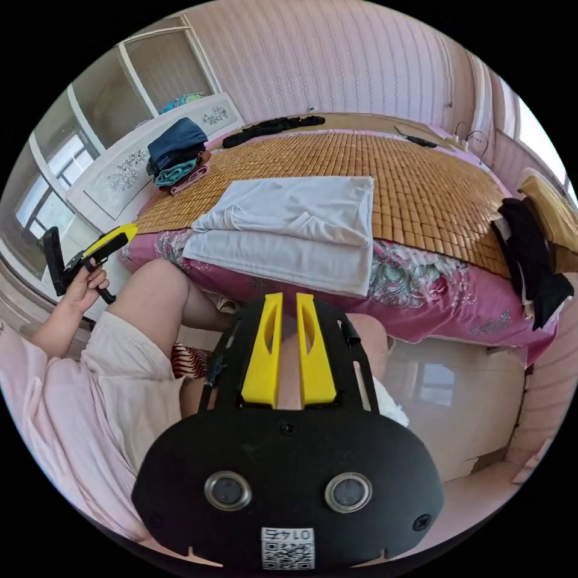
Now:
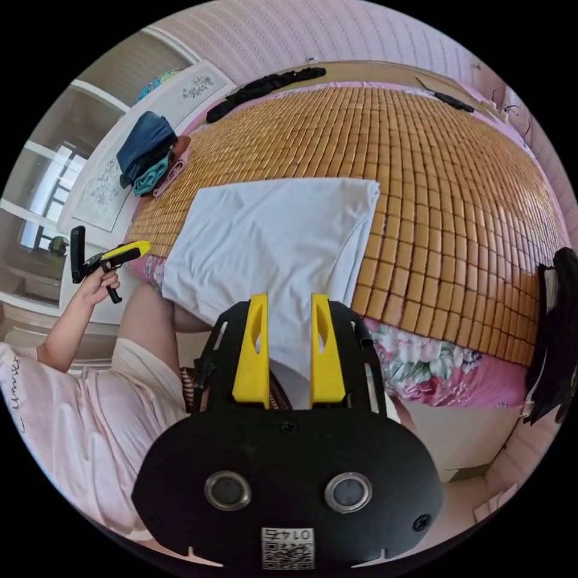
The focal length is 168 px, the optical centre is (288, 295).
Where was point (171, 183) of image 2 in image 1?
[191, 184]
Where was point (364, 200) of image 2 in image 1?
[368, 184]
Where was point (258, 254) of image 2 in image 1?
[299, 210]
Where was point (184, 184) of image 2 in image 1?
[209, 183]
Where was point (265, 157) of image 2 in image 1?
[288, 169]
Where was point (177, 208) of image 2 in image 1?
[205, 196]
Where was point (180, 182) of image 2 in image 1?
[204, 182]
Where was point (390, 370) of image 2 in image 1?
[410, 270]
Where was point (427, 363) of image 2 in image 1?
[432, 264]
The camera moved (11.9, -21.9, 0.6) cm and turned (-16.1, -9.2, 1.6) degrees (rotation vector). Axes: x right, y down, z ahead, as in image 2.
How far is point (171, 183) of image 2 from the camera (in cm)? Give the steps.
In image 1: (191, 184)
Lens distortion: too large to triangulate
Depth ≈ 56.0 cm
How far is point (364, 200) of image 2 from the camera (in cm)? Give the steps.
In image 1: (368, 184)
Lens distortion: too large to triangulate
Depth ≈ 20.5 cm
